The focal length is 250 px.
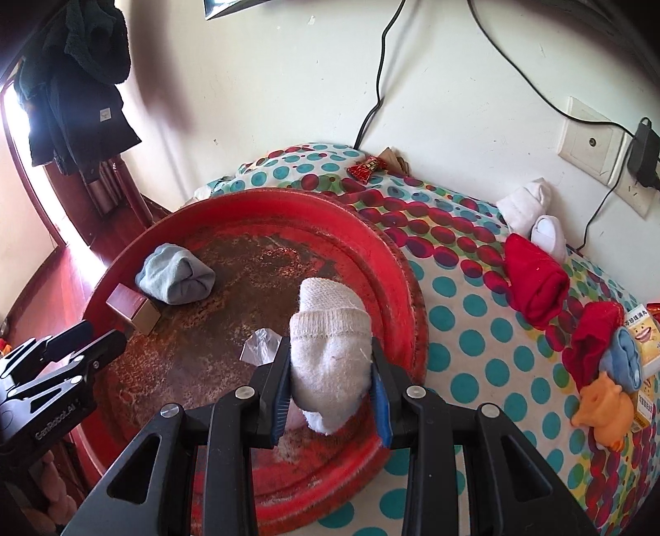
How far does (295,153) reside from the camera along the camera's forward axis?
354 millimetres

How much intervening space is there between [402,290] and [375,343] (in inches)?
3.24

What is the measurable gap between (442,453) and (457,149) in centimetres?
36.3

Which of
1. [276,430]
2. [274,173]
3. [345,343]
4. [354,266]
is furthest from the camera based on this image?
[274,173]

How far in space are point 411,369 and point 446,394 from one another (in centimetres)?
5.6

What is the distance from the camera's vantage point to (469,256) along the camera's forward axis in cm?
24.8

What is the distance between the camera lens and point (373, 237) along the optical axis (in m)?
0.217

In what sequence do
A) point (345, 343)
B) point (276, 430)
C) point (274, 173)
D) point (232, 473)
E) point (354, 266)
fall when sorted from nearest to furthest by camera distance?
point (232, 473) → point (276, 430) → point (345, 343) → point (354, 266) → point (274, 173)

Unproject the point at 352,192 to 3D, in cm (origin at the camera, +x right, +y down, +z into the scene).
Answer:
(2.4, -10.7, 31.7)

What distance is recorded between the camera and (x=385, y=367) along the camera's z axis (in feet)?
0.299

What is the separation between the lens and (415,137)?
1.043 ft

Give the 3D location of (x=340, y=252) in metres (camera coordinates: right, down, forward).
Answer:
(0.006, -0.021, 0.247)

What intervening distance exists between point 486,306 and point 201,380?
262 mm

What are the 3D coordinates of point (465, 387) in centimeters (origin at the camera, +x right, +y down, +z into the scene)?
(10.3, 8.9, 16.1)

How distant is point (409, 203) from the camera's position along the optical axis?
0.307m

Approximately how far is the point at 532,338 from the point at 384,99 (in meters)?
0.359

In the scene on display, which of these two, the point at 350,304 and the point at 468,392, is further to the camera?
the point at 468,392

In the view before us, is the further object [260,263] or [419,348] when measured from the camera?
[260,263]

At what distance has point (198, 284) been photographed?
20.3cm

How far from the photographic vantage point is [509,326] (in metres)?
0.190

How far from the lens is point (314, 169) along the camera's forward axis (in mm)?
324

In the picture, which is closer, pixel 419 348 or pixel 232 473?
pixel 232 473

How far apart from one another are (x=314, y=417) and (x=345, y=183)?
0.293 m
